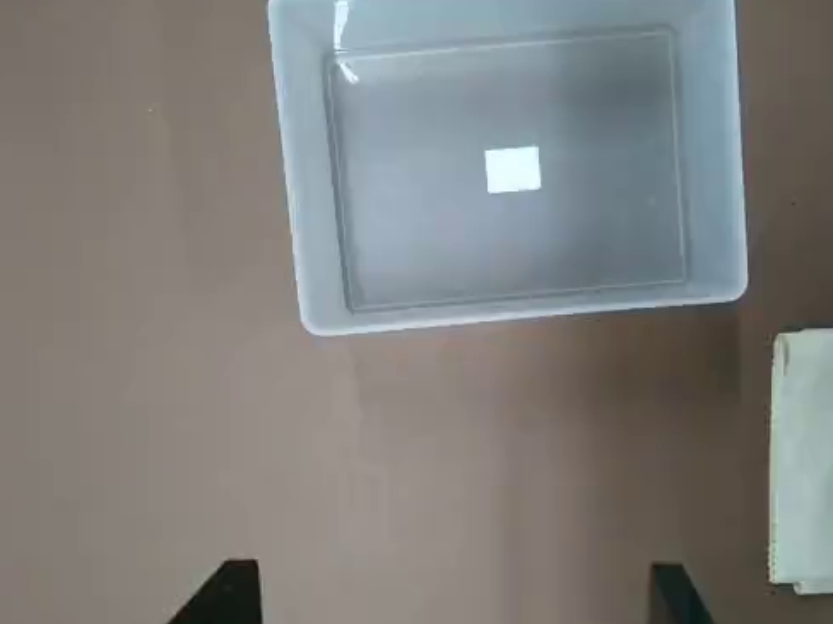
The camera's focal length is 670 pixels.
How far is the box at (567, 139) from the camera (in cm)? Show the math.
True size ≈ 32.3 cm
Edges: (285, 164), (740, 125)
Size in pixels = √((740 - 285)² + (164 - 125)²) = 457 px
Distance = focal length · true size / size in pixels = 670 · 32.3 / 457 = 47.4 cm
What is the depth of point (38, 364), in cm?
57.8
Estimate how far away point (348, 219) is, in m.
0.571
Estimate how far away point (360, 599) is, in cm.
60.2
